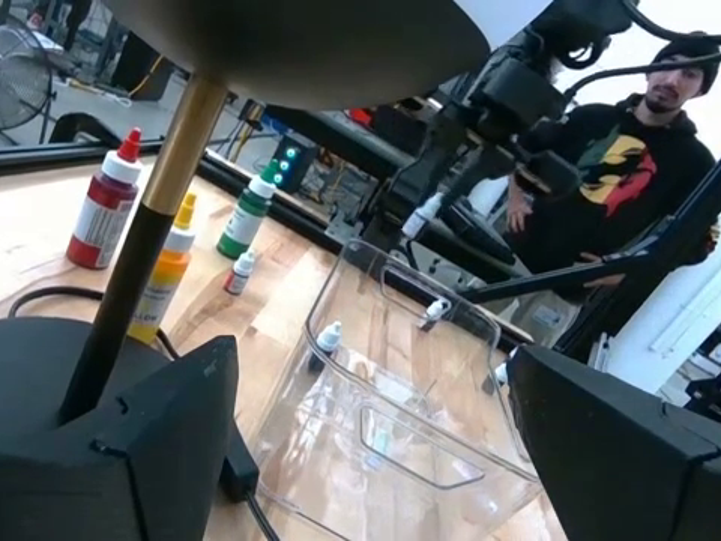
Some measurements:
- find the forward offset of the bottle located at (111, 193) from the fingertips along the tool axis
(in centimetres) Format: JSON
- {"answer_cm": 29.5}
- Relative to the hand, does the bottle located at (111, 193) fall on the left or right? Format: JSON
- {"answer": "left"}
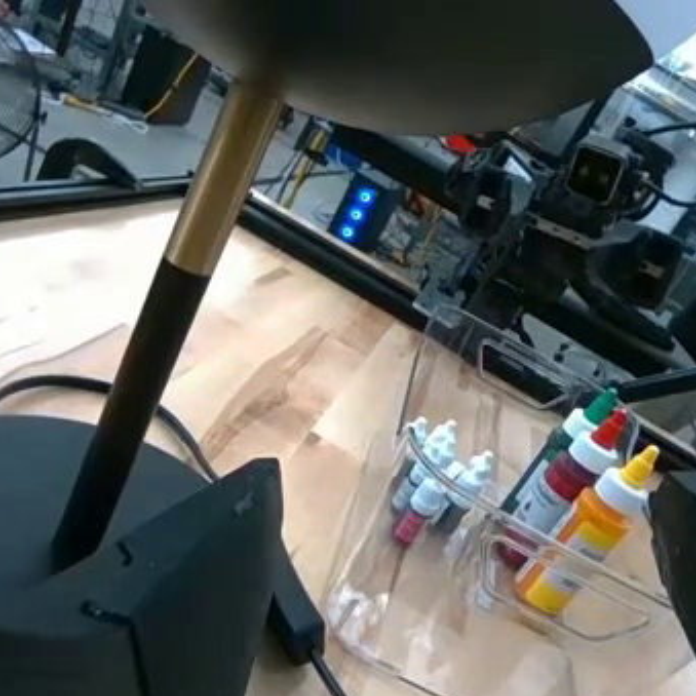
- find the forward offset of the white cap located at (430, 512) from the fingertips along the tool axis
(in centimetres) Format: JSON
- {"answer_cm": 21.3}
